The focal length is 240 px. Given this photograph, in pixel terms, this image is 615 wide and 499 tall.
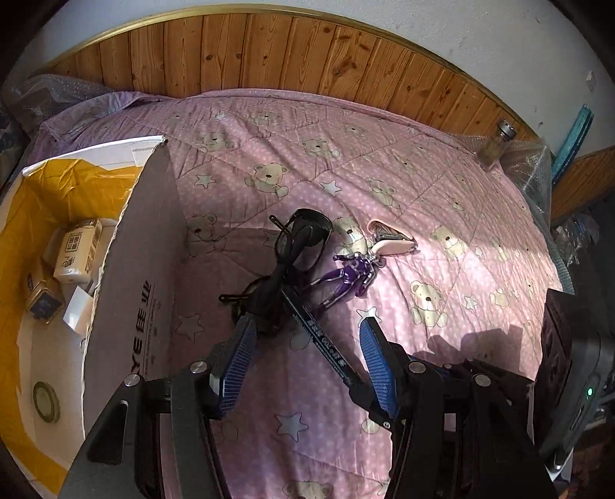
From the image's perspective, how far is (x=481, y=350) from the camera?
234 millimetres

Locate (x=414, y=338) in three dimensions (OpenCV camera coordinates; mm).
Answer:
(116, 84, 226)

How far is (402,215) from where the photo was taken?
1.039 ft

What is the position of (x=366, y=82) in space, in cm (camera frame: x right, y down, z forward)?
(13.5, -40.1, 41.3)

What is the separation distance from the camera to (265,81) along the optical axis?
400mm

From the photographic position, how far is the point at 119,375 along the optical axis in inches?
3.16

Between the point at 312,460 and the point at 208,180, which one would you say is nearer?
the point at 312,460

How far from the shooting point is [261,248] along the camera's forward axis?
24.1cm

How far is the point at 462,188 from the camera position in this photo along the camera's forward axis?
0.411 meters

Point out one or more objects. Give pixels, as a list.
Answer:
- round tin (46, 401)
- wooden plank headboard (269, 54)

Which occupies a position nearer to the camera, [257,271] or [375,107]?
[257,271]

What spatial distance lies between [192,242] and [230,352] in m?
0.178

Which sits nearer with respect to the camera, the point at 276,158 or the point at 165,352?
the point at 165,352

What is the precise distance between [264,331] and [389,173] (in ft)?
1.024

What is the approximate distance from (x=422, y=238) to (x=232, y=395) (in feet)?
0.986

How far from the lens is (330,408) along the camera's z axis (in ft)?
0.582

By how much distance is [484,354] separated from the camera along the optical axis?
0.232m

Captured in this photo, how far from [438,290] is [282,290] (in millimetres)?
195
